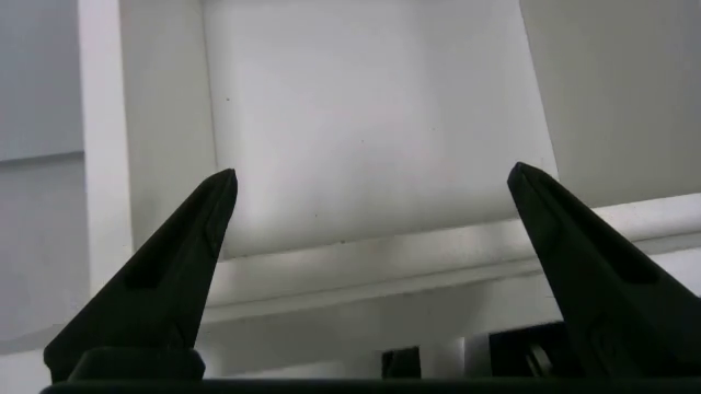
The point at <291, 334> appears at a camera distance of 14 cm.
Looking through the camera, the point at <664, 124> is about 21 cm away.
Between the point at <124, 71> and the point at <607, 35>, the one that comes first in depth is the point at <124, 71>.
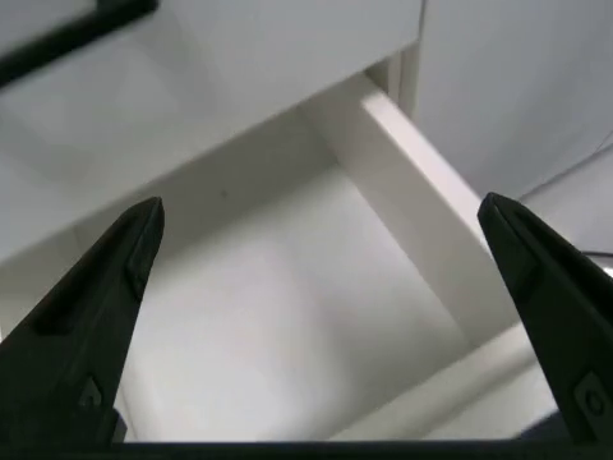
The point at <27, 178> appears at a camera distance of 20 cm.
Looking through the camera, the point at <462, 147> is about 42 cm away.
Between the point at <267, 262> and the point at <349, 24>, the one that comes first in depth is the point at <349, 24>.
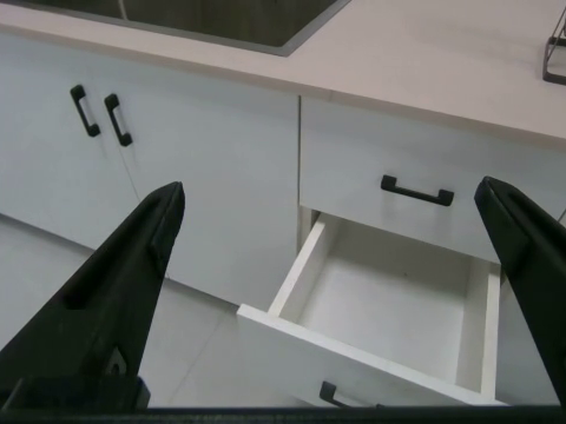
The point at <429, 52> appears at a camera distance of 57 cm.
Looking through the camera, the point at <179, 51> is about 57 cm away.
Between the point at <76, 186> and the point at <241, 120>, the one that comes first in depth is the point at <241, 120>.
